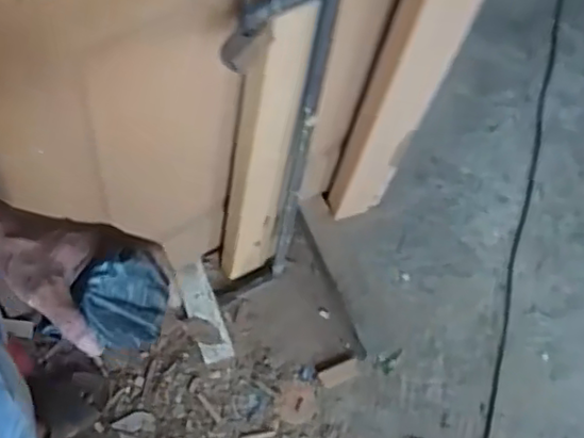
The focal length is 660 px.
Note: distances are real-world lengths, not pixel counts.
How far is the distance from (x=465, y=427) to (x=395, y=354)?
0.723 ft

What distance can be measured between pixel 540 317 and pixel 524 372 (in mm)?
148

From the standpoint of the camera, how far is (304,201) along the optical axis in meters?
1.591

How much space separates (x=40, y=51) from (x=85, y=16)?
0.067 m

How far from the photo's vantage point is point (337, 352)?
1530mm

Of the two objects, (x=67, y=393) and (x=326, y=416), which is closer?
(x=67, y=393)

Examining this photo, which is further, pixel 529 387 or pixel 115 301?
pixel 529 387

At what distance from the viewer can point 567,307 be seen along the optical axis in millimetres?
1743

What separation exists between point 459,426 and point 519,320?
33.0cm

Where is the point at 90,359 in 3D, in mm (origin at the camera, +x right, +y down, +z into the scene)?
(-434, 304, 1358)

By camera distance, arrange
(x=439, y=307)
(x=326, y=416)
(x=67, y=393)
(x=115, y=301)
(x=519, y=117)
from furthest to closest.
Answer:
(x=519, y=117) → (x=439, y=307) → (x=326, y=416) → (x=67, y=393) → (x=115, y=301)

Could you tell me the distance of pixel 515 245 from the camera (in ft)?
5.847

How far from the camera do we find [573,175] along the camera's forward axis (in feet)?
6.143

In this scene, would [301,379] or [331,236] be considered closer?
[301,379]

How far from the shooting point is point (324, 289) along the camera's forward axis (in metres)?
1.594

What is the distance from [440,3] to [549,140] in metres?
0.983

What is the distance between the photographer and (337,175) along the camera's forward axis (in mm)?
1448

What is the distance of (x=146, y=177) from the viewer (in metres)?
1.064

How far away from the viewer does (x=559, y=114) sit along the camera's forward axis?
1963 millimetres

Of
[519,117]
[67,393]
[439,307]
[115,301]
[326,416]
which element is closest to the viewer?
[115,301]

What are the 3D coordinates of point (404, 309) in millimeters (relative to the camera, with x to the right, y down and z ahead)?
(257, 217, 1619)

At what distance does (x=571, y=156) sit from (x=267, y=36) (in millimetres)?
1268

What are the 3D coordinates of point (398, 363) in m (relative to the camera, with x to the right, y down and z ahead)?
(0.235, 0.333, 1.555)
